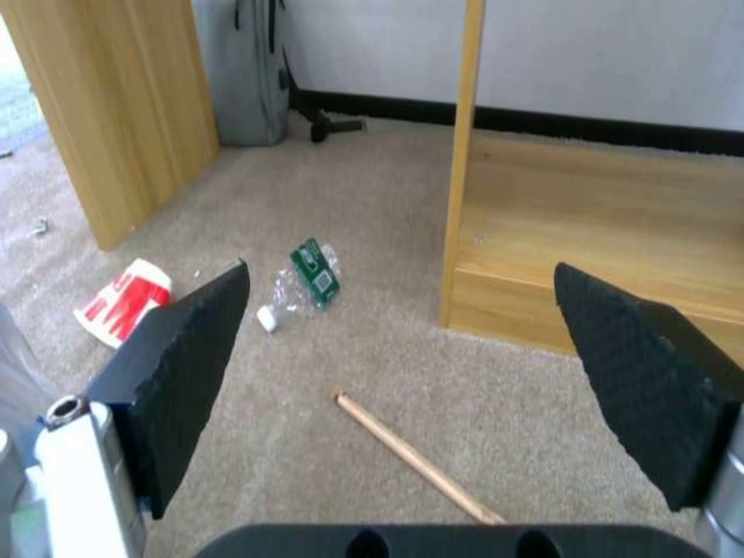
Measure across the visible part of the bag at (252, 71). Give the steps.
True size ≈ 20.6 cm
Edges: (206, 74), (286, 69)
Size in pixels = sqrt((286 - 206)^2 + (74 - 69)^2) = 80 px
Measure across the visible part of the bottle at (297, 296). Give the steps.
True size ≈ 18.1 cm
Edges: (270, 333), (332, 249)
Size in pixels = sqrt((332 - 270)^2 + (333 - 249)^2) = 104 px
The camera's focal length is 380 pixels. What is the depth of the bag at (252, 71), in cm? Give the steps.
Distance from the camera = focal length * true size / size in pixels = 380 * 20.6 / 80 = 97.9 cm
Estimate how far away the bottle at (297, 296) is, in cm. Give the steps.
Distance from the camera = focal length * true size / size in pixels = 380 * 18.1 / 104 = 66.1 cm
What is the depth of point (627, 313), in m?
0.090
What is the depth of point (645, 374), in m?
0.085
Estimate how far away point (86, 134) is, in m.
0.679
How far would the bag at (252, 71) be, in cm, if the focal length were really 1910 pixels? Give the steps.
Distance from the camera = focal length * true size / size in pixels = 1910 * 20.6 / 80 = 491.8 cm
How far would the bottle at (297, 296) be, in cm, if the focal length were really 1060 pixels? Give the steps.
Distance from the camera = focal length * true size / size in pixels = 1060 * 18.1 / 104 = 184.5 cm
